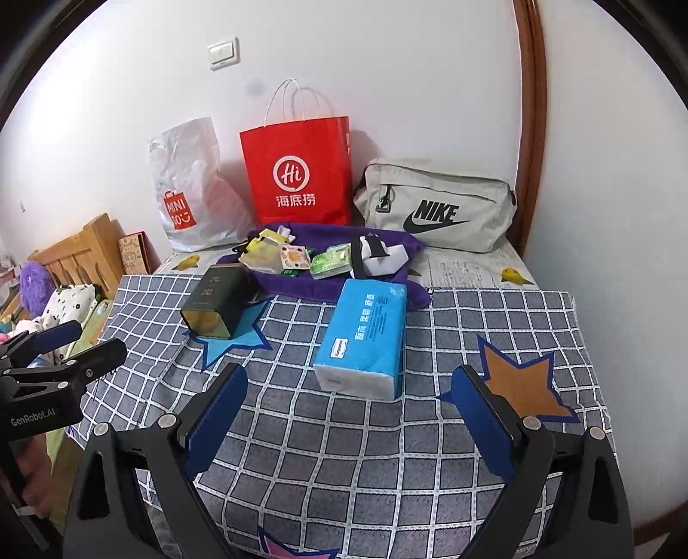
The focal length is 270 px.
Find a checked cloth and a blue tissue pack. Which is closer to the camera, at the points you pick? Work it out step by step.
Checked cloth: pixel (366, 451), depth ≈ 24.0 cm
Blue tissue pack: pixel (366, 336), depth ≈ 29.6 cm
Depths: 24.0 < 29.6
Closer: checked cloth
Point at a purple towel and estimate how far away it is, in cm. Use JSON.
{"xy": [310, 285], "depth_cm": 42.3}
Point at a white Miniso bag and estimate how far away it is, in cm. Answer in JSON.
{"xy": [188, 189], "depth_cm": 48.1}
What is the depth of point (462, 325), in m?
0.37
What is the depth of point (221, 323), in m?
0.36
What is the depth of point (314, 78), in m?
0.49
